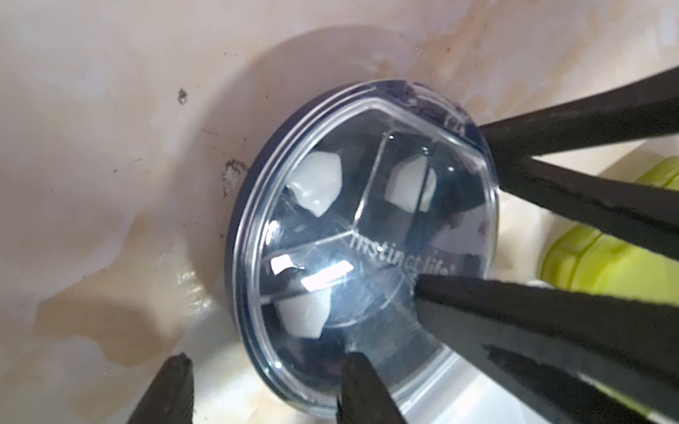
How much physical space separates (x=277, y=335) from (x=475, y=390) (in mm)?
64

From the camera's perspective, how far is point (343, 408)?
0.098 m

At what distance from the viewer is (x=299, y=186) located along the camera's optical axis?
0.328 feet

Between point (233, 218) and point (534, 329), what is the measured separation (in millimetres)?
60

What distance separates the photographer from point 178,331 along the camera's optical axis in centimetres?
10.2

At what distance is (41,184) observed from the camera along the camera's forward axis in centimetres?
7.7

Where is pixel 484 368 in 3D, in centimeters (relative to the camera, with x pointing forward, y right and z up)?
(11.0, 2.9, -3.0)

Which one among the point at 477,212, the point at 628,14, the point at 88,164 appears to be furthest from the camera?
the point at 628,14

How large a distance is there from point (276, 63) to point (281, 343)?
0.059 metres

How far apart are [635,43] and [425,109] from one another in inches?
4.87

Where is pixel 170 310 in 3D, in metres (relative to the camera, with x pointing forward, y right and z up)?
(0.099, -0.039, -0.021)

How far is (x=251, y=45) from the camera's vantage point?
0.096m

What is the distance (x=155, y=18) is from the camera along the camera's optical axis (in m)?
0.082

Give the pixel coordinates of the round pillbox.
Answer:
[360,233]

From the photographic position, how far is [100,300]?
0.090 m

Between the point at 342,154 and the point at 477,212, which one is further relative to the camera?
the point at 477,212

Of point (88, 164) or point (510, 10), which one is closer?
point (88, 164)

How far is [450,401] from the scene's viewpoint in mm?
133
